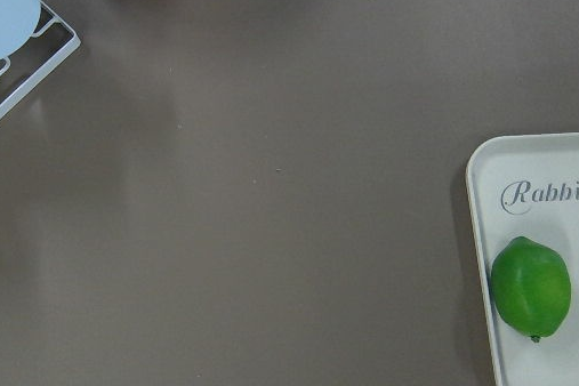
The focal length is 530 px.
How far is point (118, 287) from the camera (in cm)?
41.3
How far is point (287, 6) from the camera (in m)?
0.462
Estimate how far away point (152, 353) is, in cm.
40.3
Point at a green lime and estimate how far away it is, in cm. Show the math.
Location: (531, 289)
Endpoints: (509, 324), (552, 250)
Apparent size = √((552 - 509)² + (324 - 250)²) = 86 px
True size ≈ 6.2 cm
Distance = focal length · true size / apparent size = 530 · 6.2 / 86 = 38.2 cm
